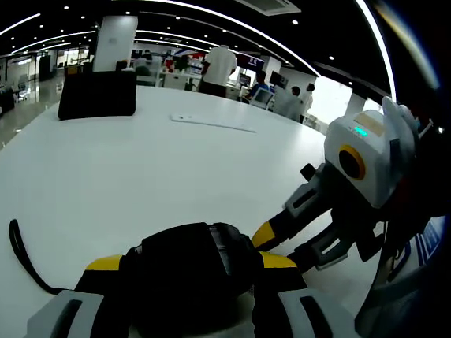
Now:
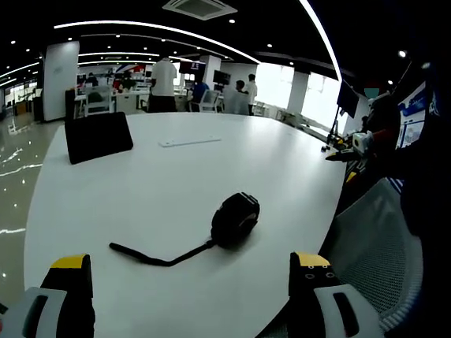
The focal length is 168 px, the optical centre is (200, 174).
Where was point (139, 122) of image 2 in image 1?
[162, 93]
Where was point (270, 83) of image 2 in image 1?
[326, 98]
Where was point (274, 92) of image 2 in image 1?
[328, 109]
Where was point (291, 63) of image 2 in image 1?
[350, 83]
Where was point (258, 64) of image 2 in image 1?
[317, 76]
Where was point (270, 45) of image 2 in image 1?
[331, 57]
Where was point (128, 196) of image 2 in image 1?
[78, 166]
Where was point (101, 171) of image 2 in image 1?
[79, 131]
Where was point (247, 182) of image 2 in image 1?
[266, 195]
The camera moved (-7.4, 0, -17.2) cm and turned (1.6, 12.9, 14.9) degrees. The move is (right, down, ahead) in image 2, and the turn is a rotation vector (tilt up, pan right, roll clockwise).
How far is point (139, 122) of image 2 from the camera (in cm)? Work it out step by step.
In image 1: (162, 93)
Lens distortion: too large to triangulate
Estimated depth ≈ 81.5 cm
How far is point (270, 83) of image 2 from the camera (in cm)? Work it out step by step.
In image 1: (326, 98)
Lens distortion: too large to triangulate
Estimated depth ≈ 527.3 cm
